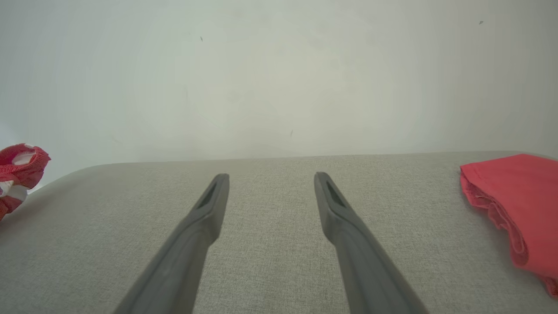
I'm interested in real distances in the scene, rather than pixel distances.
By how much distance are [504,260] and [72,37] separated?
96.0cm

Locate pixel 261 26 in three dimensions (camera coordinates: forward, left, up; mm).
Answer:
(453, 37, 313)

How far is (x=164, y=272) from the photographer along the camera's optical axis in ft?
0.20

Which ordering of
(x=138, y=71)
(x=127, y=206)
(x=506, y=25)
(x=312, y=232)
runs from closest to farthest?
(x=312, y=232) < (x=127, y=206) < (x=506, y=25) < (x=138, y=71)

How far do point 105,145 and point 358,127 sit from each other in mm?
794

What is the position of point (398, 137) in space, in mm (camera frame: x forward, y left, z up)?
(494, -277, 84)

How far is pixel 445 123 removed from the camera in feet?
1.50

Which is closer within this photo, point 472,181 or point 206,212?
point 206,212

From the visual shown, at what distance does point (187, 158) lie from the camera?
2.139 ft

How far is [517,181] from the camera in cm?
22.4

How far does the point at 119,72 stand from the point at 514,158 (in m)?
0.84

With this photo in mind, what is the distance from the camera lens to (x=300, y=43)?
1.478 feet

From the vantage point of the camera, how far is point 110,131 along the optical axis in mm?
670

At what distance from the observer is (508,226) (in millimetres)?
173

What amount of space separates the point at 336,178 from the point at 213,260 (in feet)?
0.66

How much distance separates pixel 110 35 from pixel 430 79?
766 mm

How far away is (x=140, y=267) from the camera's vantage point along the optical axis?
0.716 feet

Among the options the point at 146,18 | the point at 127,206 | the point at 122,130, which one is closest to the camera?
the point at 127,206

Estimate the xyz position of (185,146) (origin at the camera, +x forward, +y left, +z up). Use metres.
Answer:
(0.633, 0.279, 0.078)

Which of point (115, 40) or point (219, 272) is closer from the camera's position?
point (219, 272)

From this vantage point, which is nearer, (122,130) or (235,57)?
(235,57)

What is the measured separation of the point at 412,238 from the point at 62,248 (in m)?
0.41

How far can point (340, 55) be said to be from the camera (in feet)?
1.46
